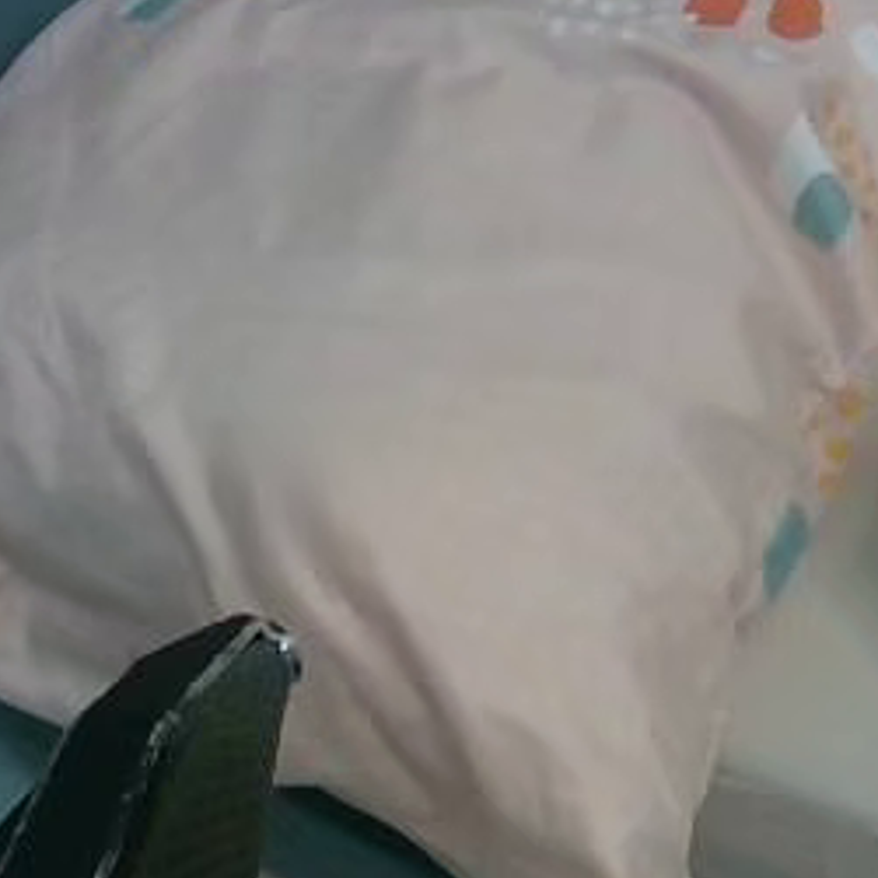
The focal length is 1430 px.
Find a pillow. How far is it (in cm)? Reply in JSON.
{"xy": [425, 271], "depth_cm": 46.1}
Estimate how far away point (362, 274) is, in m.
0.461
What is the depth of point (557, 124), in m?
0.496
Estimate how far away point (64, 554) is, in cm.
49.0
